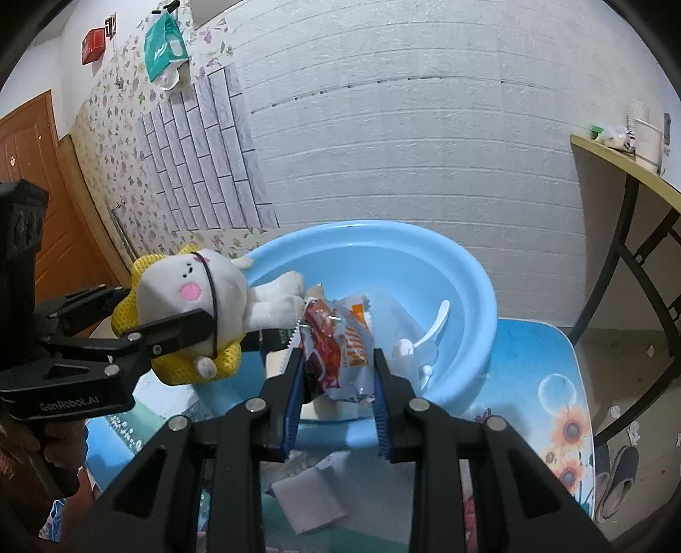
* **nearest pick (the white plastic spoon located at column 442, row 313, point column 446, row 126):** the white plastic spoon located at column 442, row 313
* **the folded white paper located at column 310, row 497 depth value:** 134 mm
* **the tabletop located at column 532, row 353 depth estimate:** 214 mm
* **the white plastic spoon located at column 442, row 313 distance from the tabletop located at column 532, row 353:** 122 mm
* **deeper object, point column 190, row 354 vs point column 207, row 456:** point column 190, row 354
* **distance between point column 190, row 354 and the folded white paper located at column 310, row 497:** 124 mm
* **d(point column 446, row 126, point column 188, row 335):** 648 mm
